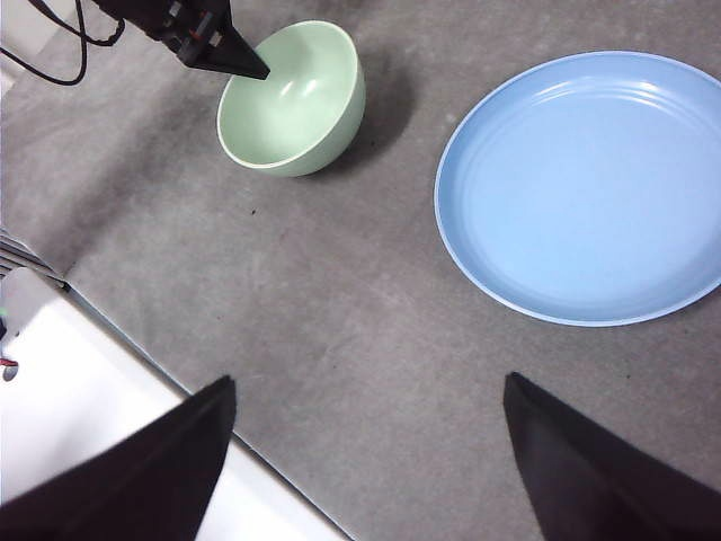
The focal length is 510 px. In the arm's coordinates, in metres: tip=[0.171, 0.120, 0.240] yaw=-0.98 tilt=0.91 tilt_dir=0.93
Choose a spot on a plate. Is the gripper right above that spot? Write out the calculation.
Plate: pixel (586, 186)
Spot straight below the gripper: (511, 473)
Offset right in the picture: about 0.074 m
Offset up in the picture: about 0.182 m
Picture right, in the arm's axes = (cos(yaw), sin(yaw)) = (cos(-0.98), sin(-0.98)) = (0.557, -0.830)
Picture up, in the arm's axes = (-sin(yaw), cos(yaw)) = (0.830, 0.557)
Move = offset right * picture right + offset up * picture up = 0.074 * (0.557, -0.830) + 0.182 * (0.830, 0.557) = (0.192, 0.040) m
Goal = tip + move = (0.171, 0.120) + (0.192, 0.040) = (0.363, 0.160) m
Length of the move = sqrt(0.192^2 + 0.040^2) = 0.196 m
Lined up (within 0.02 m)? 0.196 >= 0.02, so no
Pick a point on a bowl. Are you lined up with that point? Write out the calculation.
Bowl: pixel (294, 95)
Spot straight below the gripper: (511, 473)
Offset right in the picture: about -0.150 m
Offset up in the picture: about 0.322 m
Picture right, in the arm's axes = (cos(yaw), sin(yaw)) = (cos(-0.98), sin(-0.98)) = (0.557, -0.830)
Picture up, in the arm's axes = (-sin(yaw), cos(yaw)) = (0.830, 0.557)
Move = offset right * picture right + offset up * picture up = -0.150 * (0.557, -0.830) + 0.322 * (0.830, 0.557) = (0.184, 0.304) m
Goal = tip + move = (0.171, 0.120) + (0.184, 0.304) = (0.355, 0.424) m
Length of the move = sqrt(0.184^2 + 0.304^2) = 0.355 m
Lined up (within 0.02 m)? 0.355 >= 0.02, so no
